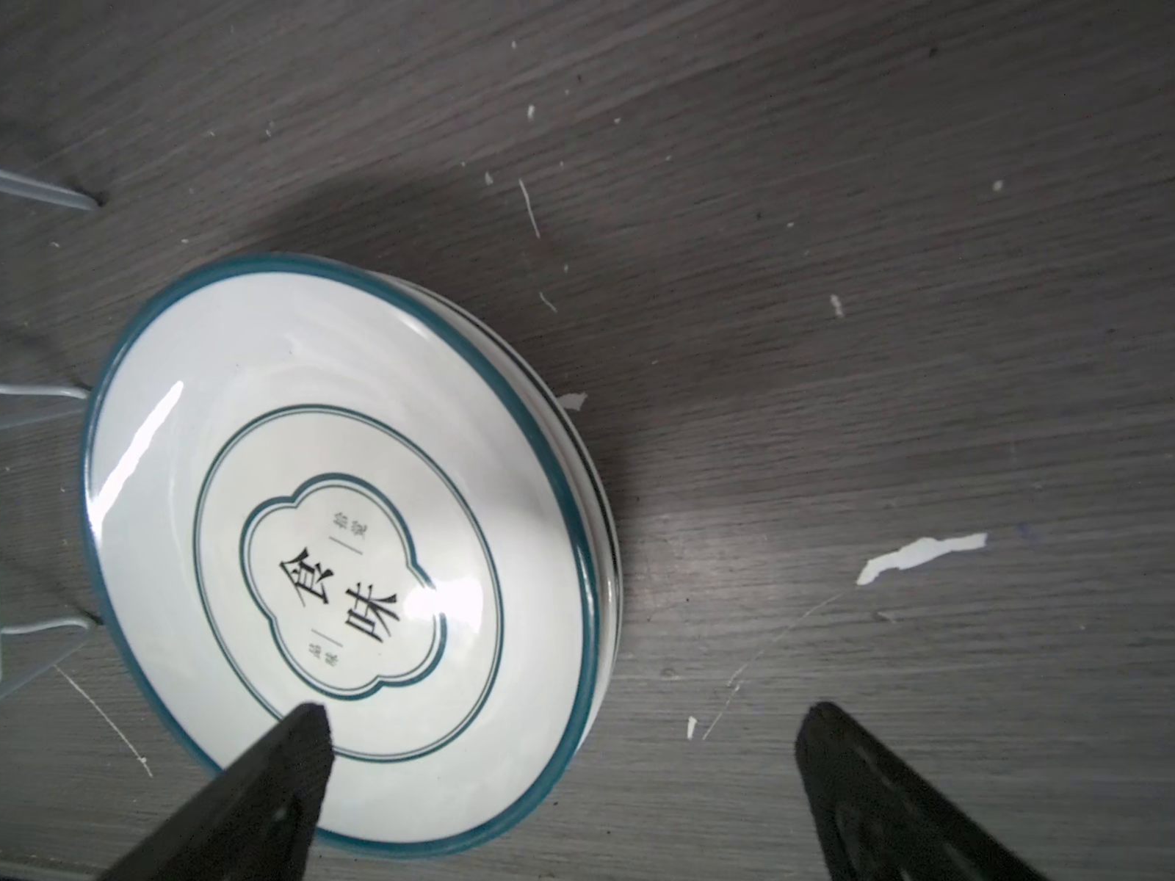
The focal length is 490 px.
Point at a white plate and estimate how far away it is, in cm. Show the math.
Position in the image: (338, 542)
Edge pixels: (95, 392), (590, 708)
Apparent size = √((590 - 95)² + (708 - 392)²) = 587 px
Physical size ≈ 17.3 cm
Distance from the camera = focal length · physical size / apparent size = 490 · 17.3 / 587 = 14.4 cm
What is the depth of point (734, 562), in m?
0.155
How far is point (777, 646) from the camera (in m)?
0.157
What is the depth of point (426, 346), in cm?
12.3
